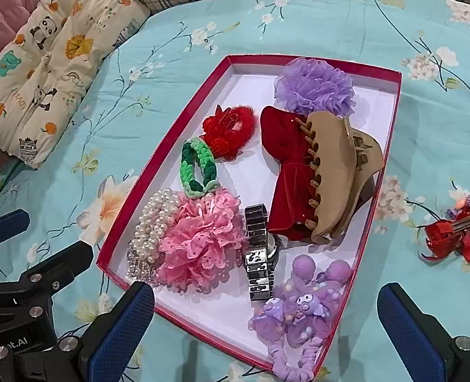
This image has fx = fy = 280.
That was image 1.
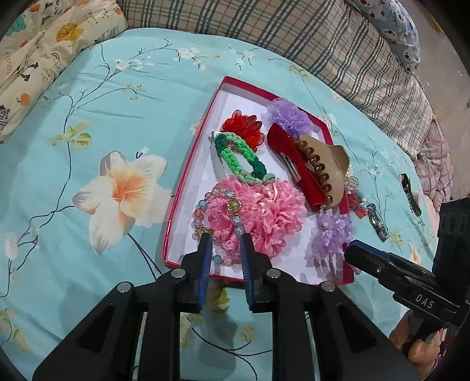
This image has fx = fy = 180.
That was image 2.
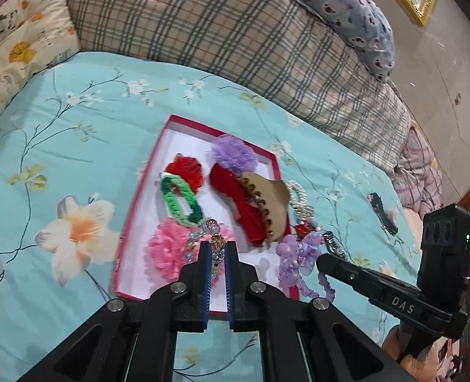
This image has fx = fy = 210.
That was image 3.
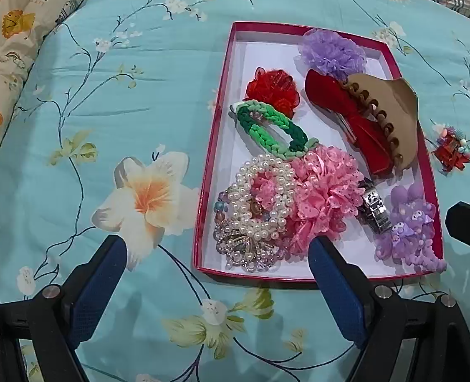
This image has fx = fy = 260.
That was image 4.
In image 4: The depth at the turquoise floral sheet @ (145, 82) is 27.5 cm.
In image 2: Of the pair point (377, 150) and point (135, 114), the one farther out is point (377, 150).
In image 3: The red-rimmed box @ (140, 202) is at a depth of 22.9 cm.
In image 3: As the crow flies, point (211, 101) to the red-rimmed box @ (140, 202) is 27.3 cm.
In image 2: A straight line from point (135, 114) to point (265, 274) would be 23.2 cm long.
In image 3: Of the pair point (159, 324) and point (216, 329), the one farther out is point (216, 329).
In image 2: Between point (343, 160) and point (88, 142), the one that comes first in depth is point (88, 142).
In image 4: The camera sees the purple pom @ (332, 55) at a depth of 24.6 cm.
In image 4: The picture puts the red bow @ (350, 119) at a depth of 22.8 cm.
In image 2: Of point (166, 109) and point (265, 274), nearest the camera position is point (265, 274).
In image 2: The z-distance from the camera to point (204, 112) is 23.7 cm.
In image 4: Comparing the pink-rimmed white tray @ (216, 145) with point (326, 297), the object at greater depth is the pink-rimmed white tray @ (216, 145).
